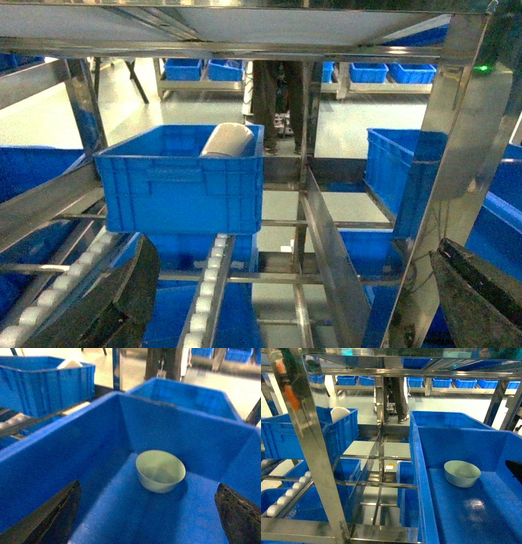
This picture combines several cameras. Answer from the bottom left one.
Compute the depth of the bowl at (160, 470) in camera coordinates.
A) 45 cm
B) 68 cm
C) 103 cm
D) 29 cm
A) 45 cm
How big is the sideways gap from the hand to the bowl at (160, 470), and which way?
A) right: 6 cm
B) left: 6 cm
A) right: 6 cm
